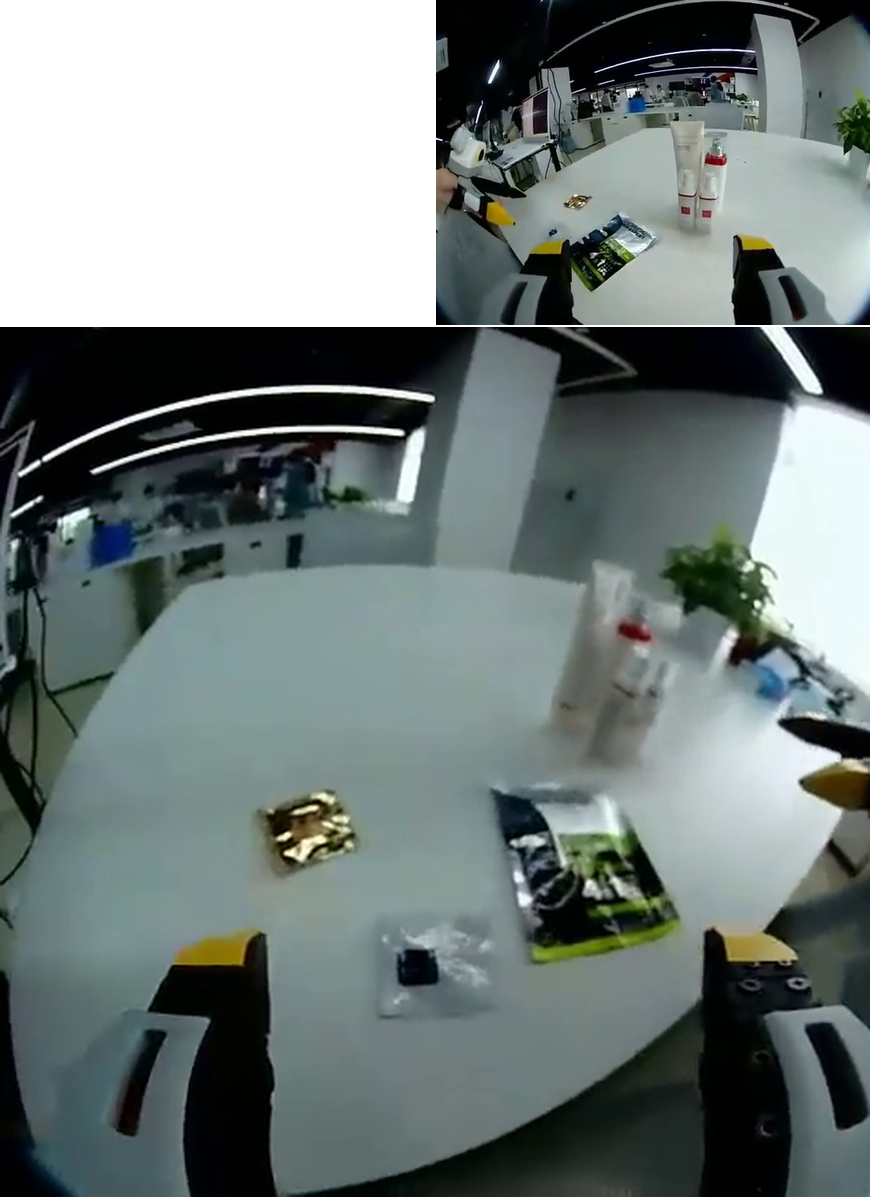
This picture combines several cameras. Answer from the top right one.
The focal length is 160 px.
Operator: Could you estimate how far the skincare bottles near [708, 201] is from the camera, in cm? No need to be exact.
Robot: 24
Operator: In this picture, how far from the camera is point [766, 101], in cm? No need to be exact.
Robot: 194
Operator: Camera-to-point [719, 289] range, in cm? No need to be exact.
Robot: 16
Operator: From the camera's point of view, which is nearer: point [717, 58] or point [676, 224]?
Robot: point [676, 224]
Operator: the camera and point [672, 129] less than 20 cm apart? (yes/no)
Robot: no
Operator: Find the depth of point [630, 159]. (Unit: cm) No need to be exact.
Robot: 66
